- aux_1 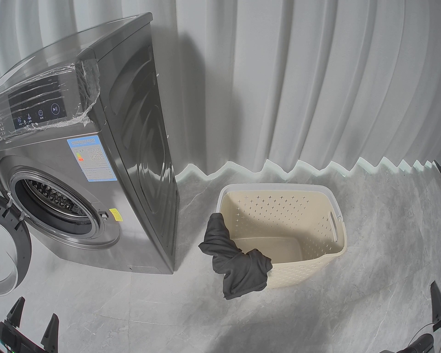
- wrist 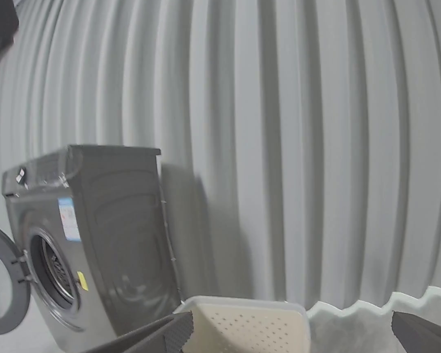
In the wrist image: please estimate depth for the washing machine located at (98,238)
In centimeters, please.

58.2 centimeters.

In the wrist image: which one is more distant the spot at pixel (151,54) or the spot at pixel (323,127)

The spot at pixel (151,54).

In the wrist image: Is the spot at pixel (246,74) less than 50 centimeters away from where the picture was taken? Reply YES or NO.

NO.

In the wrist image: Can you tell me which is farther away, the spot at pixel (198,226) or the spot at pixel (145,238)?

The spot at pixel (198,226).

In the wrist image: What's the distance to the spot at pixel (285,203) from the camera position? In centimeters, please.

90.8 centimeters.

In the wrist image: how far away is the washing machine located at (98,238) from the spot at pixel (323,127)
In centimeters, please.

91.9 centimeters.

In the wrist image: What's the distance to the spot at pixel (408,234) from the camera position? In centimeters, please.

71.0 centimeters.

